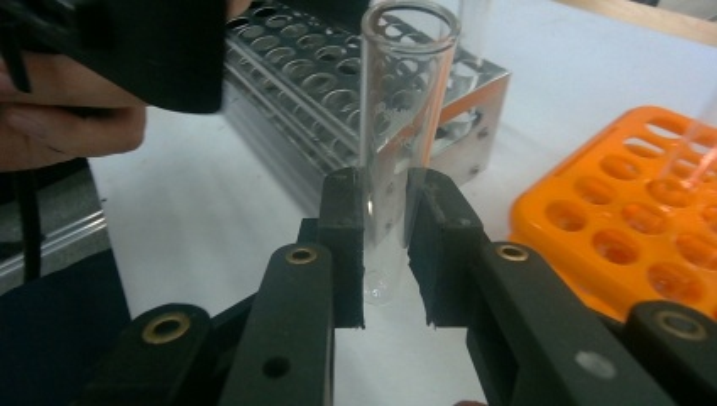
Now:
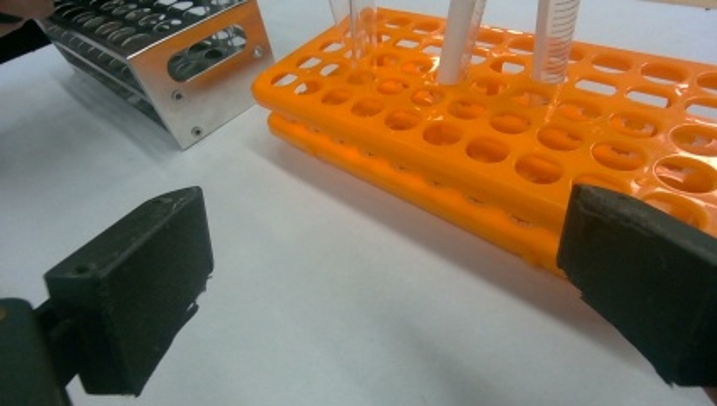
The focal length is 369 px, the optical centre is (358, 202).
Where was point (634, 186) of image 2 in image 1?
out of view
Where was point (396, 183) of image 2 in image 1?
out of view
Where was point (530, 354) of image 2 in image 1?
out of view
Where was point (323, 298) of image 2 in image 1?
out of view
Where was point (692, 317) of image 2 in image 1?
on the gripper
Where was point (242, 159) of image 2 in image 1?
hidden
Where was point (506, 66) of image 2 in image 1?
out of view
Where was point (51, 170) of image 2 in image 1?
[208, 227]
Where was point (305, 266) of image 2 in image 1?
out of view
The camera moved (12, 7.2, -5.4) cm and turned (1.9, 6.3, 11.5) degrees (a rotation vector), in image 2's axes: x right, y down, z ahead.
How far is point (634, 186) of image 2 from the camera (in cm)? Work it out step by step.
Same point in image 1: out of view, so can't triangulate
Estimated depth ≈ 13.6 cm
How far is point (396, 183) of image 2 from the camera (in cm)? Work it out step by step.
Same point in image 1: out of view, so can't triangulate
Estimated depth ≈ 19.1 cm
